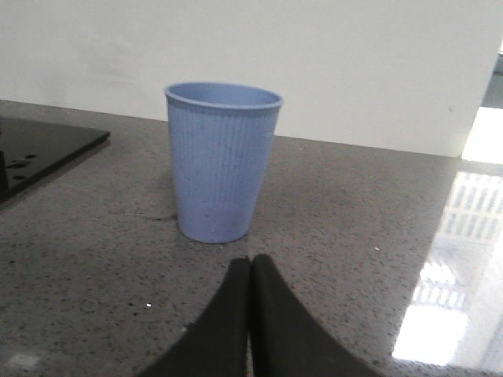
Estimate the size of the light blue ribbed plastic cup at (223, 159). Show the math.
Physical span ≈ 12.4 cm
Opposite edges: (223, 83), (223, 242)
Span in pixels = 242 - 83 = 159 px
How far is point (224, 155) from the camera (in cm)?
24.8
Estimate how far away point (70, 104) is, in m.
0.576
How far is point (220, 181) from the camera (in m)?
0.257
